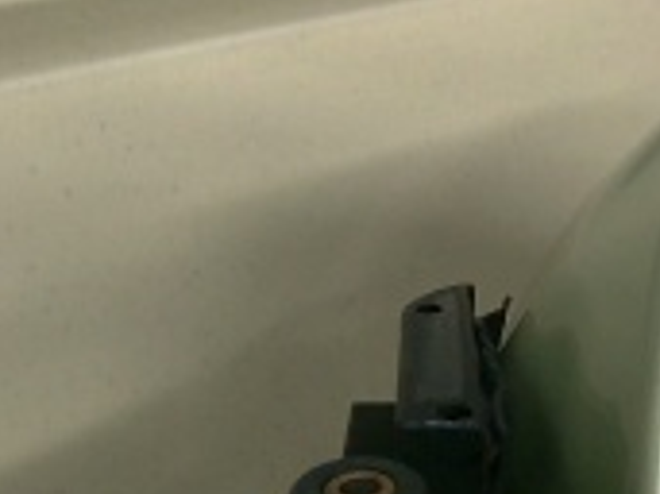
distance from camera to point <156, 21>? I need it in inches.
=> 5.8
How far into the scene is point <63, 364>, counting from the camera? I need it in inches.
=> 4.8
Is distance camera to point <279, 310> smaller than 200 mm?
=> Yes
